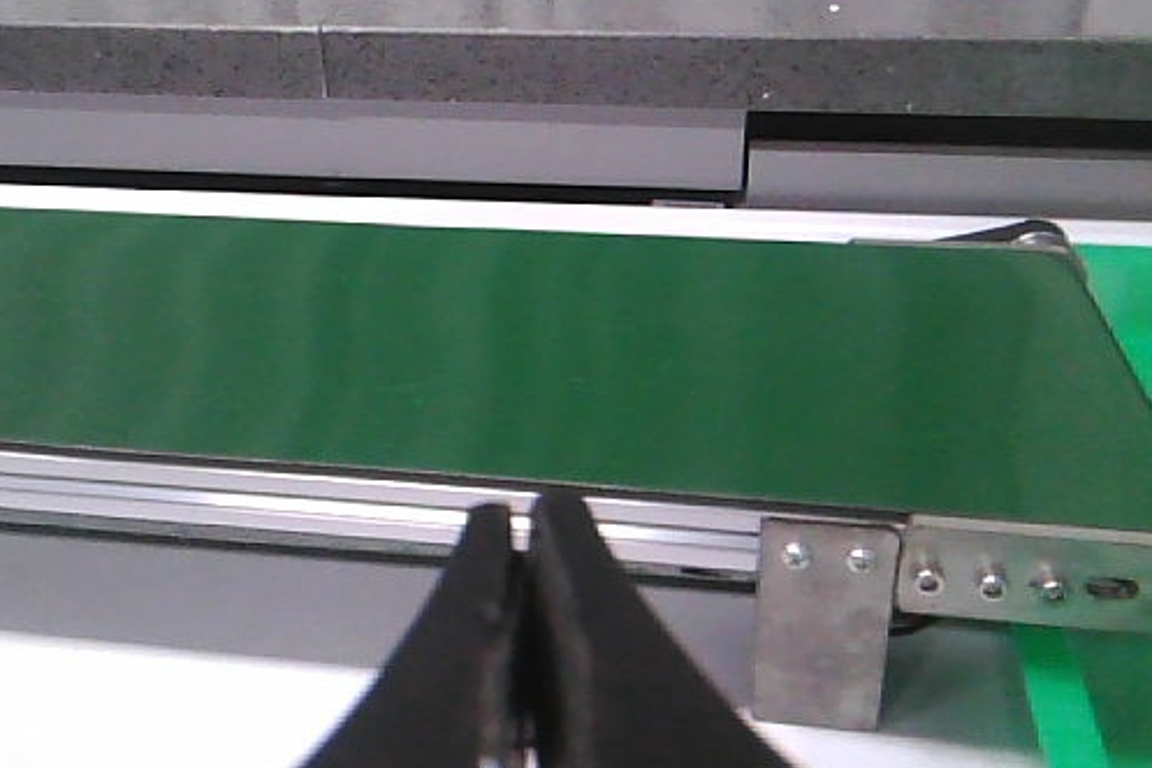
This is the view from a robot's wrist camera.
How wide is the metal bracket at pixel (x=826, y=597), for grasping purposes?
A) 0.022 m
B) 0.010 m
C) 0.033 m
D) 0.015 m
C)
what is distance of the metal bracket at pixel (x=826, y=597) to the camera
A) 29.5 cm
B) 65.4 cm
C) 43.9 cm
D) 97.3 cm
A)
